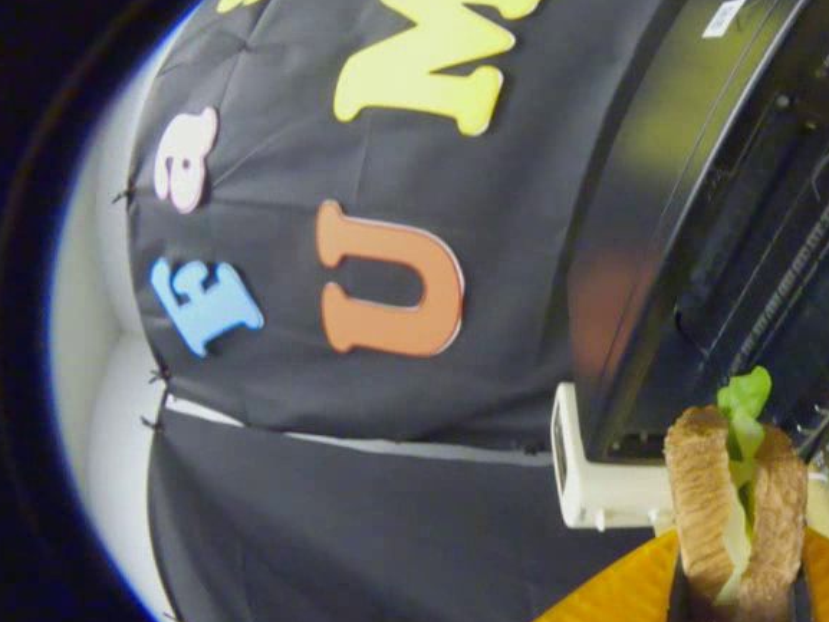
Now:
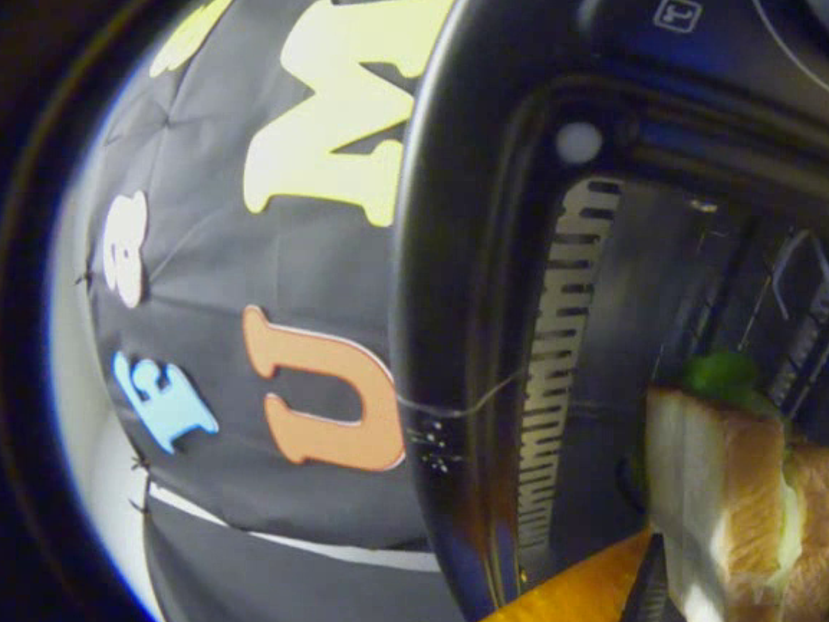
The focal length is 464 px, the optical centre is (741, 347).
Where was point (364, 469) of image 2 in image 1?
[411, 354]
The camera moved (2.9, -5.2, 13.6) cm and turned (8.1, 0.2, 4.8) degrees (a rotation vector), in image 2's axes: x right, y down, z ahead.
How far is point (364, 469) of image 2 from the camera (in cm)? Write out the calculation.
Match in image 1: (411, 354)
Lens distortion: too large to triangulate
Depth: about 51.6 cm
